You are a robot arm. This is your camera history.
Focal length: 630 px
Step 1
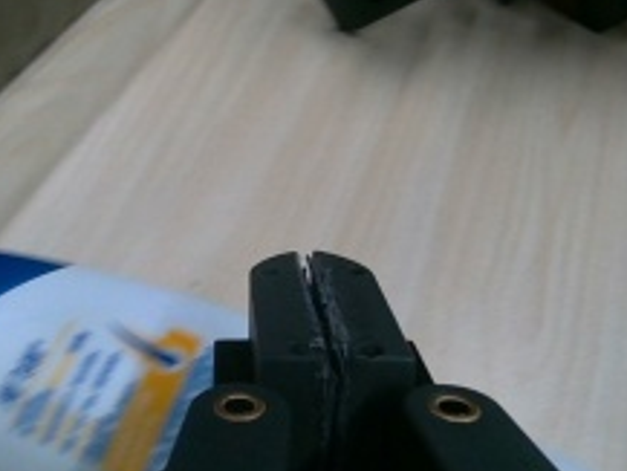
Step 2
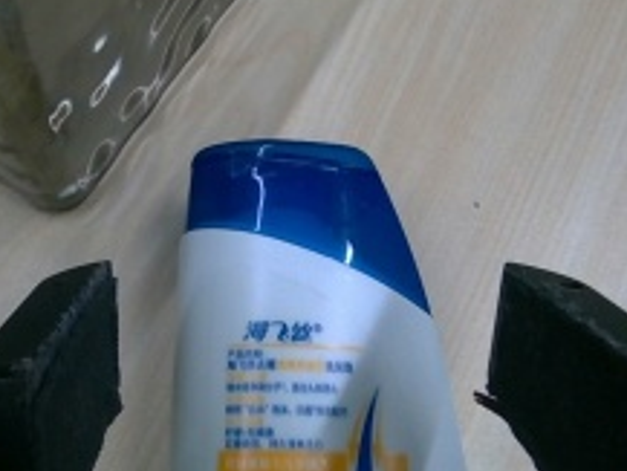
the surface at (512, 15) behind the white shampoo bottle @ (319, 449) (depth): 8.9 centimetres
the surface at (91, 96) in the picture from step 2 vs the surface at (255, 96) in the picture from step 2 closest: the surface at (91, 96) in the picture from step 2
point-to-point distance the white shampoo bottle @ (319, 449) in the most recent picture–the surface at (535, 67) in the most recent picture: 13.5 centimetres
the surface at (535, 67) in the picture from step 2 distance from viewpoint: 19.2 centimetres
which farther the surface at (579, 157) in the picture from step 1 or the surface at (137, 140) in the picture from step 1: the surface at (579, 157) in the picture from step 1
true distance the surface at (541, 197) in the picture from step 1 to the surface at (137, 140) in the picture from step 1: 14.4 centimetres
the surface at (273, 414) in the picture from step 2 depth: 11.0 centimetres
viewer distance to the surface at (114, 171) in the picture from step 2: 16.2 centimetres
